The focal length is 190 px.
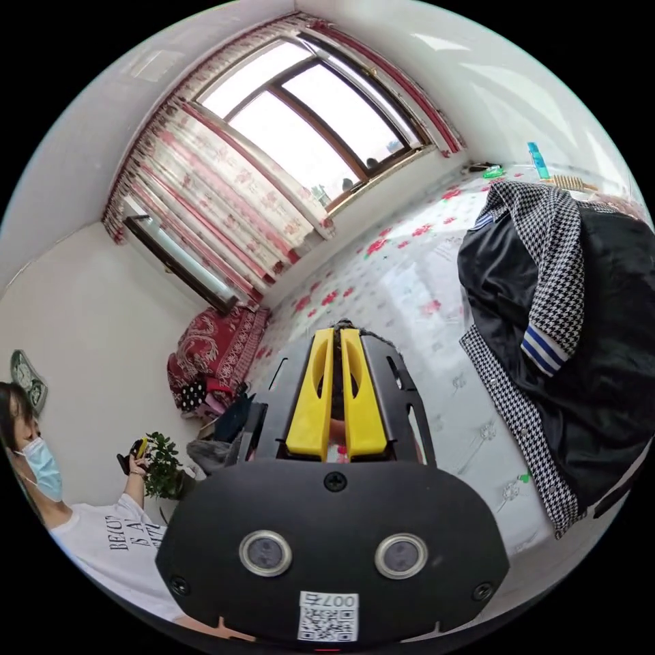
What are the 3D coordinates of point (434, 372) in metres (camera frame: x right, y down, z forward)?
(0.313, 0.110, 0.518)

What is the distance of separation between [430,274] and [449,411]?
637 millimetres

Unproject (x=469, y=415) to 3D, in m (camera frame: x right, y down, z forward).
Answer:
(0.342, 0.194, 0.369)

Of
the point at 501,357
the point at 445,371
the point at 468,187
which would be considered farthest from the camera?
the point at 468,187

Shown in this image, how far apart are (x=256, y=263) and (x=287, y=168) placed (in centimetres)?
108.9

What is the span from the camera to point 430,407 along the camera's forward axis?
1.507 ft

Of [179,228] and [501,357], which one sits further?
[179,228]

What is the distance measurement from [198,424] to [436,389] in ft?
6.938

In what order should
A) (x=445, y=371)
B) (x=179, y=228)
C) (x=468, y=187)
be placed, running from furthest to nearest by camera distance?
(x=179, y=228), (x=468, y=187), (x=445, y=371)

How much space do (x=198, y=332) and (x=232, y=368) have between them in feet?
1.575

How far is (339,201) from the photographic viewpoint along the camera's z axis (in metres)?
1.704

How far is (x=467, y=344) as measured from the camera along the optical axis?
479 mm

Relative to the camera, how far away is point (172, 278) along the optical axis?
6.530 ft

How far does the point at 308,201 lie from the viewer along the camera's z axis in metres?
1.545

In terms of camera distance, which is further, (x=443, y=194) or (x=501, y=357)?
(x=443, y=194)

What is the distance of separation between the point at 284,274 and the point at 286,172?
1059 mm

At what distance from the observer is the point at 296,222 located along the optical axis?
5.456 feet

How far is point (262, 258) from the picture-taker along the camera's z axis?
1873mm

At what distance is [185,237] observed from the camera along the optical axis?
5.290 ft

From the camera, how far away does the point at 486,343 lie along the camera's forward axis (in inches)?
16.35

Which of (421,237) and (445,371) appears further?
(421,237)

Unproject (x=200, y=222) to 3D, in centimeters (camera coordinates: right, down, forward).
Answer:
(-135.7, -119.2, 154.8)

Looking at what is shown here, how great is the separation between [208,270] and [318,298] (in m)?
1.428
